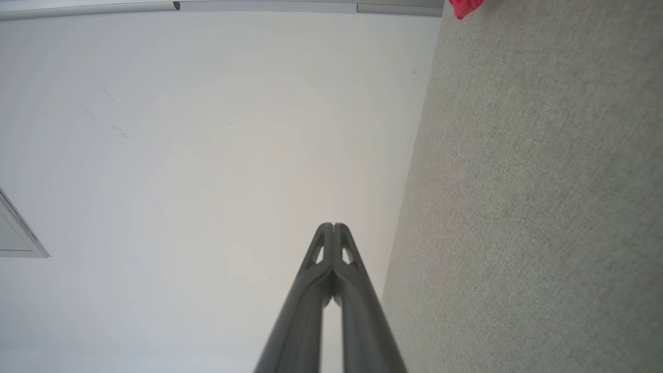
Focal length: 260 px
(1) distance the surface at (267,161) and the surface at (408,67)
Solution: Straight line: 14.1in.
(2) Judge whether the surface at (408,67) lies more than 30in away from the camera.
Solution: no
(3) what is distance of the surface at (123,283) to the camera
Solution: Its depth is about 25.2in.
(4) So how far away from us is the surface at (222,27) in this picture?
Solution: I'd estimate 18.6in.
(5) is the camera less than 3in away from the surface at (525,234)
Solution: no
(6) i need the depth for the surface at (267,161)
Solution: It's roughly 22.3in from the lens.
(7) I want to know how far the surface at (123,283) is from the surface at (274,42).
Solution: I'd say 27.5in.
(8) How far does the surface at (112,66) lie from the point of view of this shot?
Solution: I'd say 19.0in.
